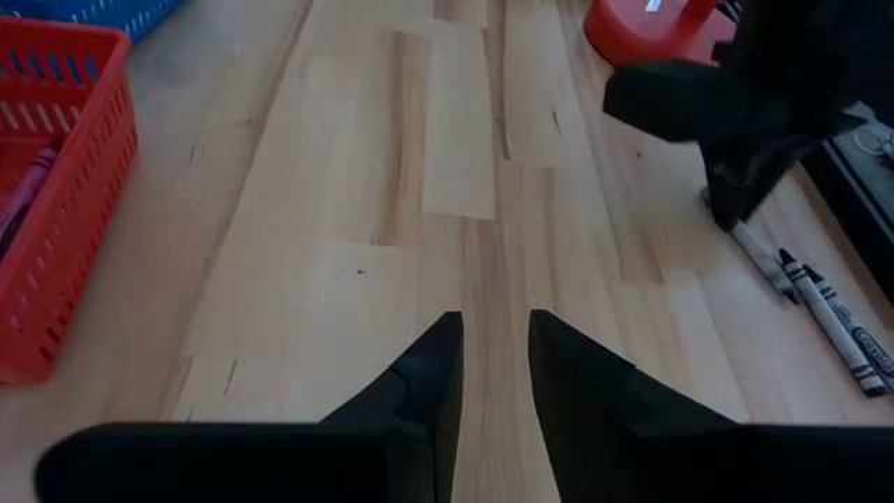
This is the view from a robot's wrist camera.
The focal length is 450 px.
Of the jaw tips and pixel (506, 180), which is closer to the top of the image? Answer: Pixel (506, 180) is closer to the top edge than the jaw tips.
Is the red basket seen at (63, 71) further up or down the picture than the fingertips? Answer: The red basket seen at (63, 71) is further up in the picture.
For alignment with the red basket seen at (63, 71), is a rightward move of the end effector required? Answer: Nope.
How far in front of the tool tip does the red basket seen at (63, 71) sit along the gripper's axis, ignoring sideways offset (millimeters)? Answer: Roughly 121 mm ahead of the tips.
